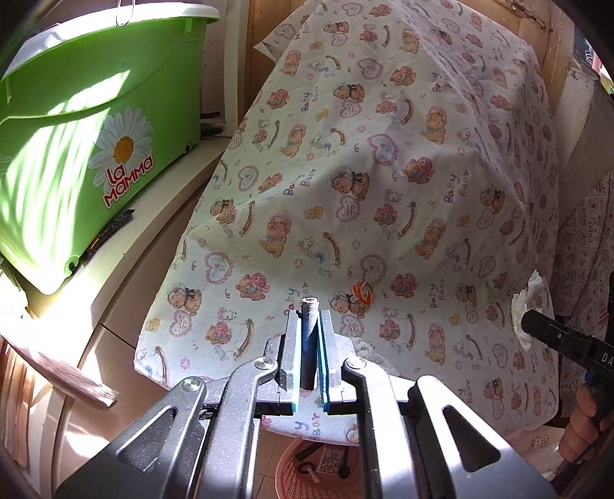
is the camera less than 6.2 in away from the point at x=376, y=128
No
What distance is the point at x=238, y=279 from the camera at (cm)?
24.0 cm
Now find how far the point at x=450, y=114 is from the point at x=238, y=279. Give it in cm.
29.0 cm
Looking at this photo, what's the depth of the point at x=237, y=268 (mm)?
245 mm
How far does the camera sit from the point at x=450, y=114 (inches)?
7.2 in
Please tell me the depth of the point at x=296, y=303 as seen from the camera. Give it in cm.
23.5 cm
